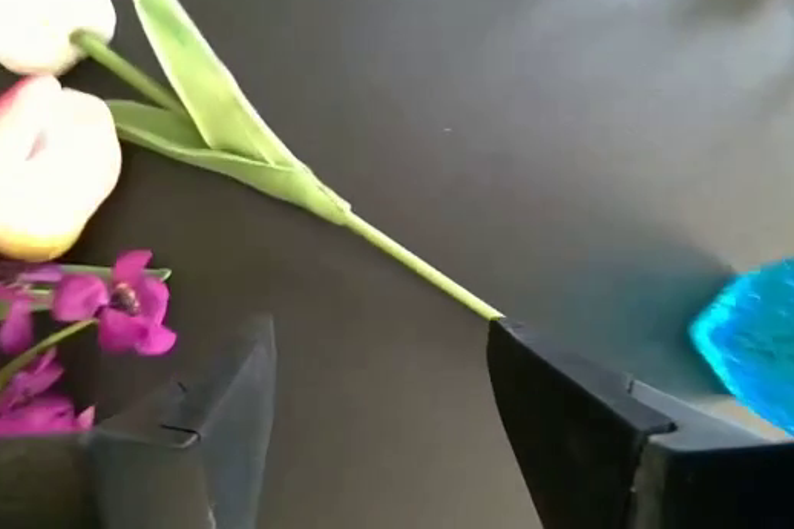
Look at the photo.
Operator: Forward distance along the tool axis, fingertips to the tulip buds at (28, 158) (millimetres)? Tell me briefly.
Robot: About 37 millimetres, forward only.
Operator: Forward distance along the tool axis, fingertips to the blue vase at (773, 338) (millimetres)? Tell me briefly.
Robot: About 55 millimetres, forward only.
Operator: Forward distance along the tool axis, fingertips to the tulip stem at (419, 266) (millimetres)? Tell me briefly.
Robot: About 73 millimetres, forward only.
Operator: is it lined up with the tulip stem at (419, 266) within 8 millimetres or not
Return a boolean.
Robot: false
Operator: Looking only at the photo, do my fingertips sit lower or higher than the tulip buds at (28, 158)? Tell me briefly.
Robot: In the photo, the fingertips appear lower than the tulip buds at (28, 158).
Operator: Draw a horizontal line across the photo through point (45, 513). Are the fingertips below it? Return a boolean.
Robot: False.
